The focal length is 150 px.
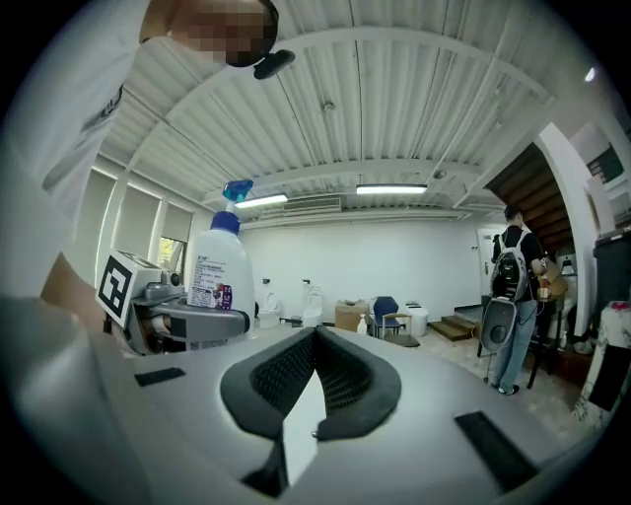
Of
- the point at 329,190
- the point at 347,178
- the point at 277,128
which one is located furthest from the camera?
the point at 329,190

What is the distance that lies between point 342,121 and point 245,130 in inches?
46.40

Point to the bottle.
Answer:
(219,280)

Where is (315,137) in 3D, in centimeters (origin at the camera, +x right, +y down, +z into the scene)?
(-3.4, -145.7, 163.3)

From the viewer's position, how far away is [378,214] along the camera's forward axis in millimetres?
3006

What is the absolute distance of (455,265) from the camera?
9.119 feet

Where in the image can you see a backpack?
(514,296)

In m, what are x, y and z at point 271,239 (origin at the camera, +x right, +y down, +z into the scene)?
(-1.246, -0.334, 3.919)

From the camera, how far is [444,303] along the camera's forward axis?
107.40 inches

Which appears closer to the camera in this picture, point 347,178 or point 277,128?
point 277,128

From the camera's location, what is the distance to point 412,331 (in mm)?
2358

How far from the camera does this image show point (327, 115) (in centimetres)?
131.4

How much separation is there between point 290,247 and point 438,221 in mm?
3762

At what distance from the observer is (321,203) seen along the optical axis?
9.624 feet

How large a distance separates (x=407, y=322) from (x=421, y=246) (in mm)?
1726

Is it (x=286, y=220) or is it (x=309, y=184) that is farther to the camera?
(x=286, y=220)

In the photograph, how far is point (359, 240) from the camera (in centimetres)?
339.6

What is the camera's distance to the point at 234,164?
2.012 metres

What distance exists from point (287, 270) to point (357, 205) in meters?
2.365
